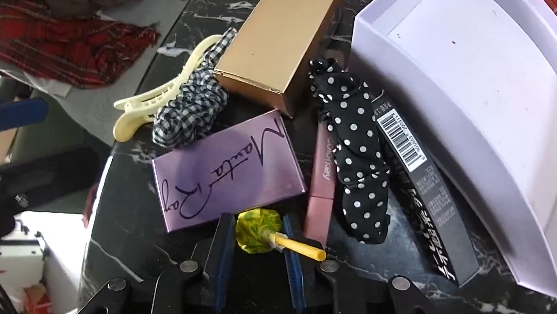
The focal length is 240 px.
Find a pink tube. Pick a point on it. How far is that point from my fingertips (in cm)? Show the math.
Where the fingertips would meet: at (261, 222), depth ≈ 12.9 cm
Pink tube: at (322, 179), depth ≈ 12.4 cm
Ahead = object depth - fingertip depth = 12.4 - 12.9 = -0.5 cm
Right of the fingertips ≈ 3.3 cm
Down from the fingertips ≈ -2.4 cm
Straight-line distance = √(ahead² + right² + down²) = √((-0.5)² + 3.3² + (-2.4)²) = 4.1 cm
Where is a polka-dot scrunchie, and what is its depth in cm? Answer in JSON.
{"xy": [357, 156], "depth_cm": 10.8}
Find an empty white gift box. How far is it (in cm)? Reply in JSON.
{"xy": [365, 54], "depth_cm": 10.8}
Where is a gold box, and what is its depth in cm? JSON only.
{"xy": [283, 38], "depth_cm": 11.9}
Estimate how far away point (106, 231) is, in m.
0.171
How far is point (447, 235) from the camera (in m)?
0.090
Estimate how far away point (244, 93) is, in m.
0.139
